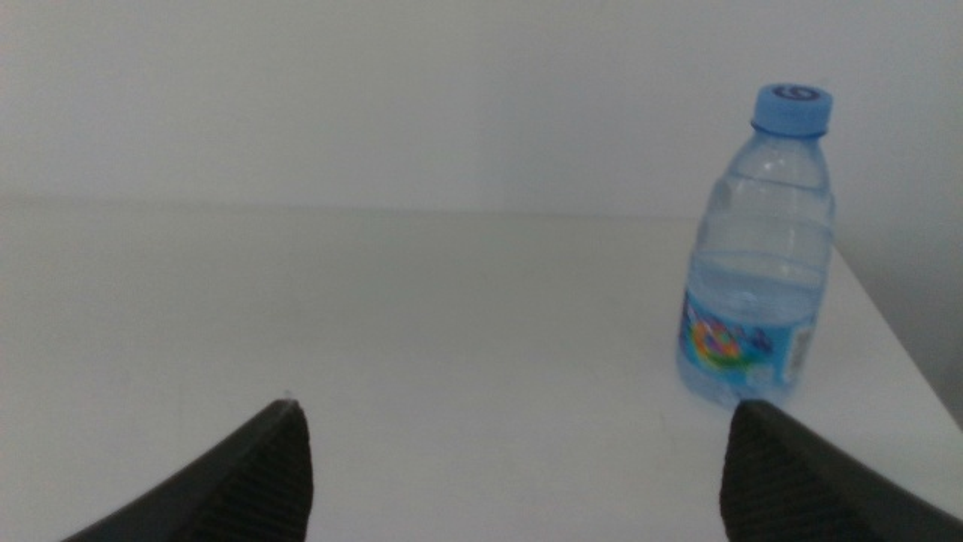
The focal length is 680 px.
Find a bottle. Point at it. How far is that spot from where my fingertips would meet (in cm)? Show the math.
Where the fingertips would meet: at (519, 451), depth ~ 11.9 cm
Bottle: at (763, 241), depth ~ 32.5 cm
Forward = object depth - fingertip depth = 32.5 - 11.9 = 20.6 cm
Right of the fingertips ~ 12.8 cm
Down from the fingertips ~ -4.5 cm
Straight-line distance = sqrt(forward**2 + right**2 + down**2) = sqrt(20.6**2 + 12.8**2 + (-4.5)**2) = 24.7 cm
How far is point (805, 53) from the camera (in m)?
0.485
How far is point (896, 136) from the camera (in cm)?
50.7
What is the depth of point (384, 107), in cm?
52.9
